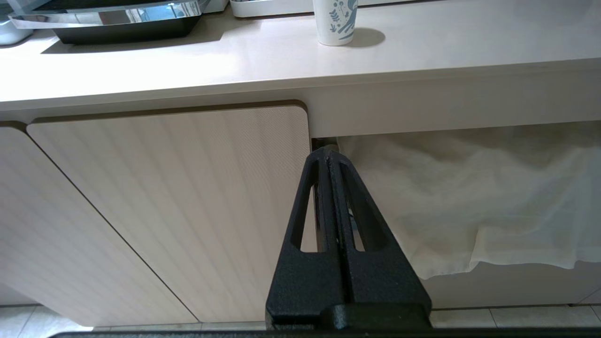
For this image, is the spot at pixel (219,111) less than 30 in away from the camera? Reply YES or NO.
YES
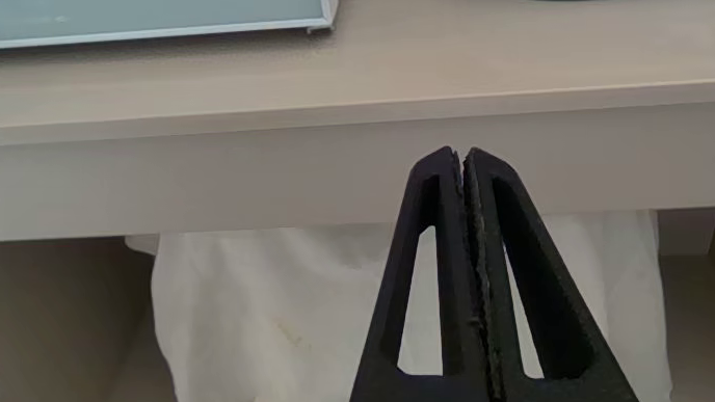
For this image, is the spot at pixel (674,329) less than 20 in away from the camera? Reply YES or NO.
NO
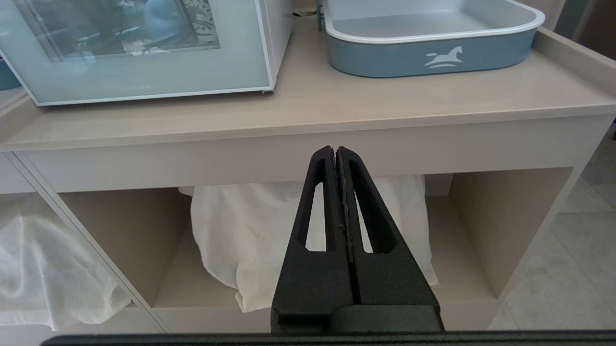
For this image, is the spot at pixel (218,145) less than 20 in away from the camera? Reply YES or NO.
YES
